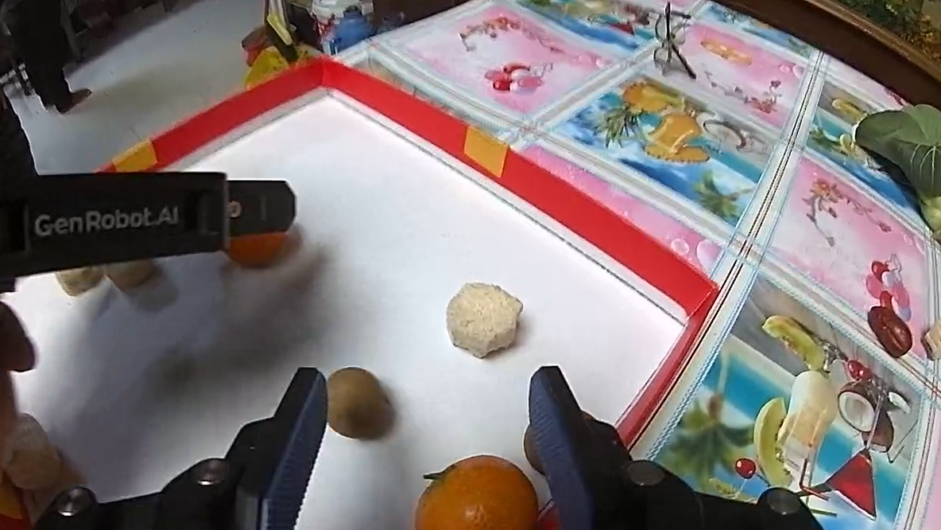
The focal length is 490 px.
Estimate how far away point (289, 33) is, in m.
1.807
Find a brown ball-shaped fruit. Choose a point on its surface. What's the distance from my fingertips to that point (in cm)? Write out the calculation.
Where the fingertips would meet: pixel (429, 391), depth ~ 12.9 cm
Brown ball-shaped fruit: pixel (362, 412), depth ~ 14.5 cm
Ahead = object depth - fingertip depth = 14.5 - 12.9 = 1.6 cm
Right of the fingertips ~ -2.1 cm
Down from the fingertips ~ 1.2 cm
Straight-line distance = sqrt(ahead**2 + right**2 + down**2) = sqrt(1.6**2 + (-2.1)**2 + 1.2**2) = 2.9 cm
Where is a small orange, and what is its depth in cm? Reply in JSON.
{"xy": [477, 512], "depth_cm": 10.6}
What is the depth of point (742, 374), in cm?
15.9
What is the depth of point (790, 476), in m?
0.128
